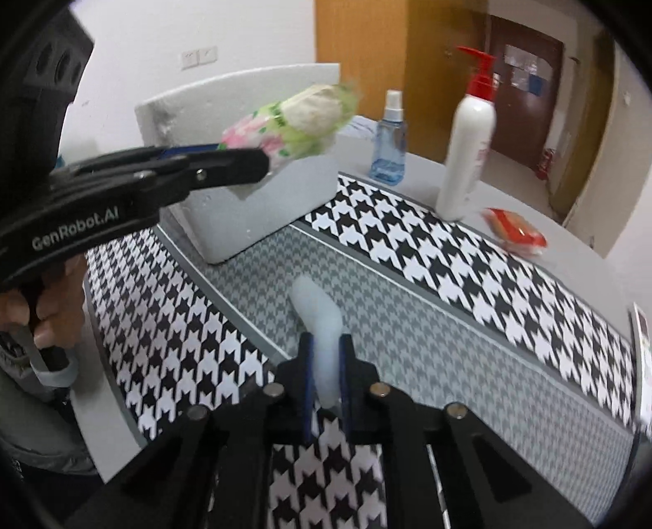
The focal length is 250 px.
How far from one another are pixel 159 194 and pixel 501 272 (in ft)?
0.901

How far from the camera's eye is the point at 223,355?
0.538ft

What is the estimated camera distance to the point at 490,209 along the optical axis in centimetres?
26.4

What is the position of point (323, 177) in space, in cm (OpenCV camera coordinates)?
(-0.2, -9.4, 26.3)

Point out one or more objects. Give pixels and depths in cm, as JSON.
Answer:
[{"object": "foam box", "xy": [251, 217], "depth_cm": 22.4}, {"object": "tissue pack", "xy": [296, 118], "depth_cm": 12.2}, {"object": "checked cloth", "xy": [449, 283], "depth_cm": 20.4}, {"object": "white foam strip", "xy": [319, 312], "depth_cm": 14.4}]

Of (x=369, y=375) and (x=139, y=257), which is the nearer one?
(x=369, y=375)

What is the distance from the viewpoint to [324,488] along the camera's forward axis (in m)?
0.103

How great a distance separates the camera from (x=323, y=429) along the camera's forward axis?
12.9 centimetres

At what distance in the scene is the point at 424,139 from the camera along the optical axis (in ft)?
5.087

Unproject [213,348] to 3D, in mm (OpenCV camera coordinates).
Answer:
(-84, 62, 167)

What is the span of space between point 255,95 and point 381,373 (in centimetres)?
22.2

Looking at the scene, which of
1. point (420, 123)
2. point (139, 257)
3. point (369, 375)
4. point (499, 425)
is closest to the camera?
point (369, 375)

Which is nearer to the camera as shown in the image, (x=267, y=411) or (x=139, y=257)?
(x=267, y=411)

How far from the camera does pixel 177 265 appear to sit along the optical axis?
22.8 cm

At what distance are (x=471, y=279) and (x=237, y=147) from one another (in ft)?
0.709

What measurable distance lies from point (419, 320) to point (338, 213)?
0.149 meters

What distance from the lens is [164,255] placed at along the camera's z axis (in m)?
0.239

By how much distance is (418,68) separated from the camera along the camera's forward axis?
1026 millimetres
